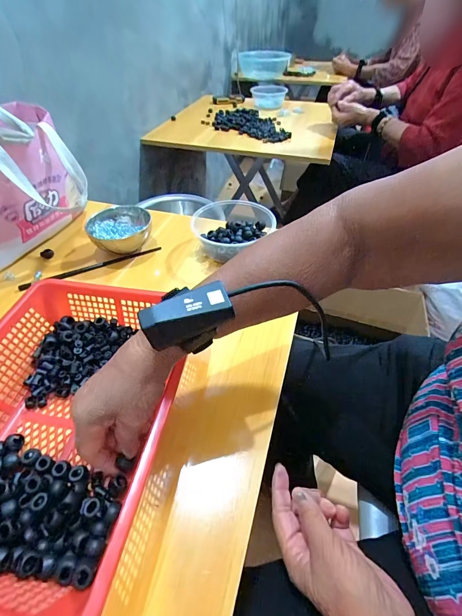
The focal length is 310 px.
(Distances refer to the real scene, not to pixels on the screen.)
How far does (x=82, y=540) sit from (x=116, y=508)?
3.2cm

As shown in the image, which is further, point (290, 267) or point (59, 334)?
point (59, 334)

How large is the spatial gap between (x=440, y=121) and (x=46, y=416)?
1.066m

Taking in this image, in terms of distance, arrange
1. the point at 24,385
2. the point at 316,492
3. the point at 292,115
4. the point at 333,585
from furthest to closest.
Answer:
the point at 292,115, the point at 24,385, the point at 316,492, the point at 333,585

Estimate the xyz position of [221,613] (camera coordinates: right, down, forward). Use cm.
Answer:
(-0.7, 24.1, 24.4)

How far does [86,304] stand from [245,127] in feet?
2.877

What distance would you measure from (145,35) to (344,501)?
52.32 inches

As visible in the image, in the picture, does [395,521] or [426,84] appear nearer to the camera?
[395,521]

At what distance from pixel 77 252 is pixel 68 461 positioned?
0.374 m

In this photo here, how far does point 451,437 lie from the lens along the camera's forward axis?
263 millimetres

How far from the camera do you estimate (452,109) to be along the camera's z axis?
0.778m

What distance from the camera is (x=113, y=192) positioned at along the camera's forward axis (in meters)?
0.942

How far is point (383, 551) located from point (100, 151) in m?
1.028

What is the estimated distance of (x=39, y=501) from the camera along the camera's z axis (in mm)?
275

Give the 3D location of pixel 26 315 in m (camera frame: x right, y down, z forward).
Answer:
(-0.251, 0.009, 0.379)

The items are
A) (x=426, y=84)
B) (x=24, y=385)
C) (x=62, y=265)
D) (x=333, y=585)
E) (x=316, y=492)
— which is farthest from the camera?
(x=426, y=84)

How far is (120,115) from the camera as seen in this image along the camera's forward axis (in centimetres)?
85.9

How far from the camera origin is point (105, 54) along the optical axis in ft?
2.363

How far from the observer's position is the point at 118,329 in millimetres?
397

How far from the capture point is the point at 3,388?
346 mm

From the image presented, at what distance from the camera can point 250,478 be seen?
30.8 cm

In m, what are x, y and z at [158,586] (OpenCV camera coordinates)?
(-0.059, 0.226, 0.250)
